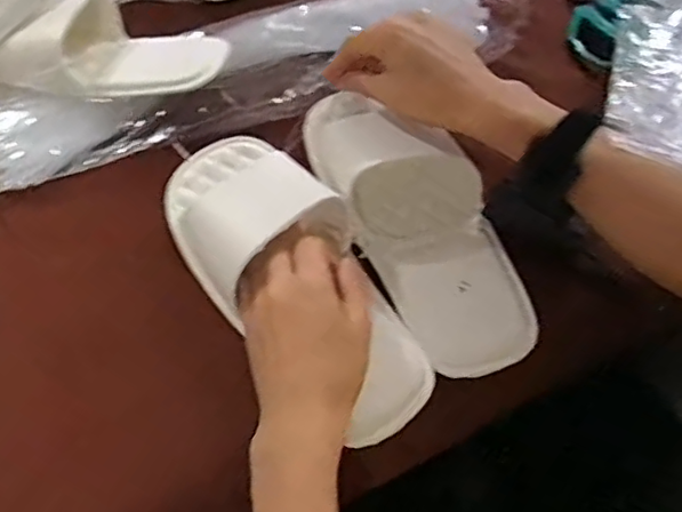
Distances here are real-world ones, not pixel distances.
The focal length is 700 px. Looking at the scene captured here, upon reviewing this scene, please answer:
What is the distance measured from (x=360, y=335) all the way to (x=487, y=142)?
0.518ft

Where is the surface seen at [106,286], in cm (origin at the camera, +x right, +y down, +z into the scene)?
(-16.2, 2.1, 48.5)

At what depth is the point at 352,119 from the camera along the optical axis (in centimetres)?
52.3

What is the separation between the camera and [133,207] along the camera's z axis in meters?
0.513

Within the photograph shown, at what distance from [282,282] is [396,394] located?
0.324 feet

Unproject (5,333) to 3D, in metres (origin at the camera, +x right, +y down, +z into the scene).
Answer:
(-0.229, 0.053, 0.478)

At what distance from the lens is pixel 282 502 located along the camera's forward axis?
36.6 cm

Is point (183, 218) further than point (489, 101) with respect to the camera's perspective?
Yes

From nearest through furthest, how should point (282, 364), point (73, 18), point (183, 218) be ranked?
point (282, 364) < point (183, 218) < point (73, 18)

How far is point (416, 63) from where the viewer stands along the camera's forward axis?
456 millimetres

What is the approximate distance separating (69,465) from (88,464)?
0.040ft

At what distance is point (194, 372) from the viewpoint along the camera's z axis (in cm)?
47.4

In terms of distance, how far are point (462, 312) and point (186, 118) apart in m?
0.275

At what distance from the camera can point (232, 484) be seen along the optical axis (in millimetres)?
466

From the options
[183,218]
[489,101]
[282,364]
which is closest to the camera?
[282,364]

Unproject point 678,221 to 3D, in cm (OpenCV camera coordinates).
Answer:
(19.8, -2.0, 41.1)

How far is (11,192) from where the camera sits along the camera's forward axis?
1.780 ft

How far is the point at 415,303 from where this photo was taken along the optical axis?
1.539 ft

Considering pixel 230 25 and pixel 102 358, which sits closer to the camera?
pixel 102 358

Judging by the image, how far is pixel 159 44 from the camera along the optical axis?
1.948 feet

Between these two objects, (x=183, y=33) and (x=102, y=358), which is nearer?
(x=102, y=358)

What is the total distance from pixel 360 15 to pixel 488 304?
27.7 centimetres

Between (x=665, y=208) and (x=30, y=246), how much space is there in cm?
42.4
